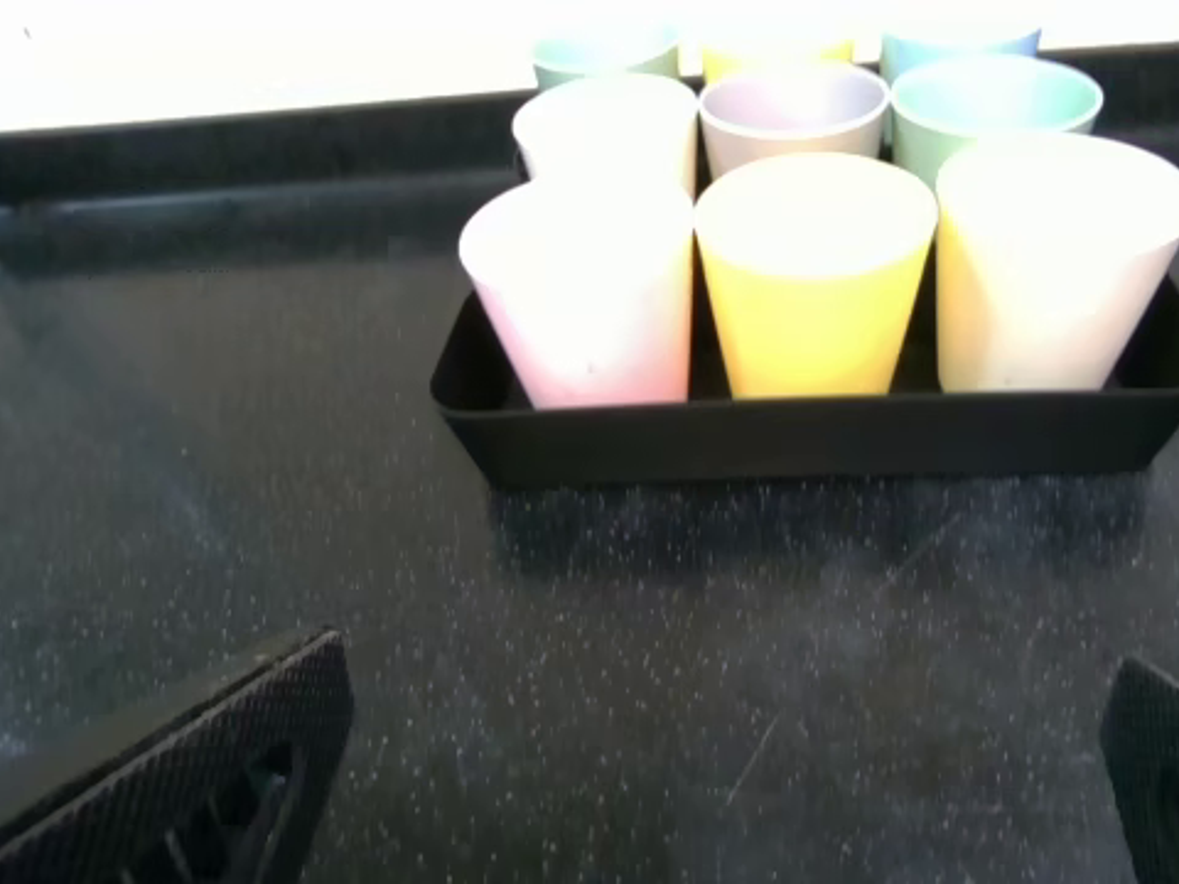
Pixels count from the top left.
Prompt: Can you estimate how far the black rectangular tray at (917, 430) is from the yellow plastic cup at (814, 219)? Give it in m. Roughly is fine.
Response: around 0.08 m

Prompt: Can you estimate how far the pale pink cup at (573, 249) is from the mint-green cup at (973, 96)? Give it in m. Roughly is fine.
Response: around 0.19 m

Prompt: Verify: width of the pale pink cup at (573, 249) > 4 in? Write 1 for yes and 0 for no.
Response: 0

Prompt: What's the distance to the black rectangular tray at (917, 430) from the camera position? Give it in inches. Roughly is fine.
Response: around 10 in

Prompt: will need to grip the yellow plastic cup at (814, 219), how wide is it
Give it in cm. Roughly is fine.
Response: around 7 cm

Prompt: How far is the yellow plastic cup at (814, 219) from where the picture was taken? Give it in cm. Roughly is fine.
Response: around 28 cm

